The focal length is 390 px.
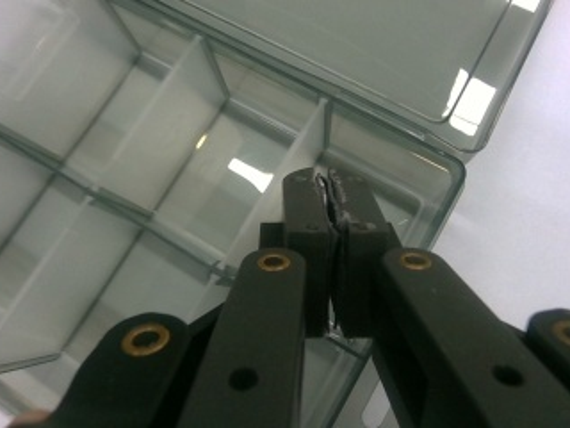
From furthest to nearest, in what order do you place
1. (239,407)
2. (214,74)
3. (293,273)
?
(214,74) → (293,273) → (239,407)

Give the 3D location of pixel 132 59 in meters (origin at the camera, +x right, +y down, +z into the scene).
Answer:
(-0.068, -0.069, 0.174)

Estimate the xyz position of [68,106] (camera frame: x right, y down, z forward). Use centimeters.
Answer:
(-8.8, -4.4, 15.8)

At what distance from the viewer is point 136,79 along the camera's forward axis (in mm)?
175

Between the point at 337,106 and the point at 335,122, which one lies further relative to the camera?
the point at 335,122

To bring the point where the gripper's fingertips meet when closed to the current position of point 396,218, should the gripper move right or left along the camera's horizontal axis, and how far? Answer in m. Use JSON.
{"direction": "right", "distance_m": 0.033}

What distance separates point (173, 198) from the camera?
0.162 m

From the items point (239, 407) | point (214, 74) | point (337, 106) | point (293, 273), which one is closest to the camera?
point (239, 407)

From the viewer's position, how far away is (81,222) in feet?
0.405

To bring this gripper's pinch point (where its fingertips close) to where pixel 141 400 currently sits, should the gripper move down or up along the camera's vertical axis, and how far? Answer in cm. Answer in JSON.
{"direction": "down", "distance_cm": 1.8}

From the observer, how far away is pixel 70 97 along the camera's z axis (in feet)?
0.513

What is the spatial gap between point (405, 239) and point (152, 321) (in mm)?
111

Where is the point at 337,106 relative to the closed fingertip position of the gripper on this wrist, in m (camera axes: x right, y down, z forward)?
(0.006, -0.041, 0.012)

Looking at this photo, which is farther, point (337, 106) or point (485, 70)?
point (485, 70)

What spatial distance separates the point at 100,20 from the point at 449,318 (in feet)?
0.525

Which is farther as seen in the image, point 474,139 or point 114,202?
point 474,139

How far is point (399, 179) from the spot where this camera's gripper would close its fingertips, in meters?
0.060

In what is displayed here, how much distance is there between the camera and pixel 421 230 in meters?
0.151

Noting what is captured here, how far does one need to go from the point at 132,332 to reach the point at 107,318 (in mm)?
106

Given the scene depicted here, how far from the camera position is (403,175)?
0.156 meters

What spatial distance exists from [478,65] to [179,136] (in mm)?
128

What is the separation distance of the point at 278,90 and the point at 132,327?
0.129 meters

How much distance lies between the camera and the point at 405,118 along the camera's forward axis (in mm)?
155

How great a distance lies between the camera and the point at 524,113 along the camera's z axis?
0.159 meters

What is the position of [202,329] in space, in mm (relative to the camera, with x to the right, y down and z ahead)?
(-14, 20, 67)

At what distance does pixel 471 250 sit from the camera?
0.149 meters

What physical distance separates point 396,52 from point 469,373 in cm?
14.9
